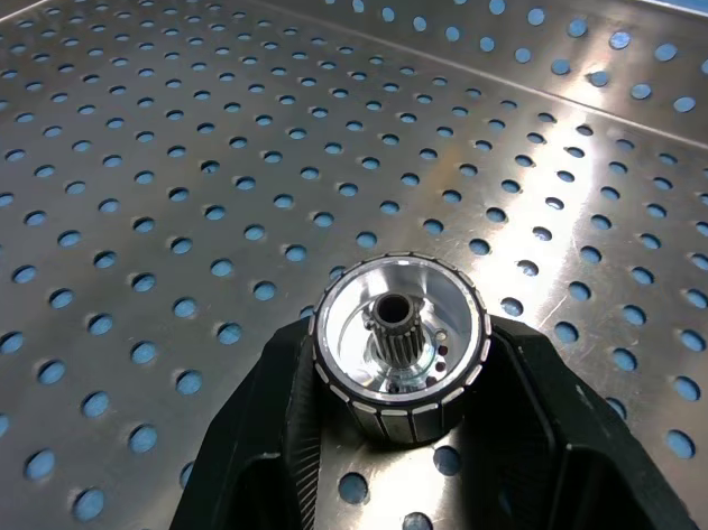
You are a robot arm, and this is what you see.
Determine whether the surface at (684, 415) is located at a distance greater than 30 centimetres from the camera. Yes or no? no
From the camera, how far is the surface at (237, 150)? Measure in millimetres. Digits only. 160
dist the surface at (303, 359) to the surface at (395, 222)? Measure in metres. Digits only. 0.066
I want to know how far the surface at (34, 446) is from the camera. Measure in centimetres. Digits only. 10.0
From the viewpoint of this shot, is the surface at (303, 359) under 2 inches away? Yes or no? no
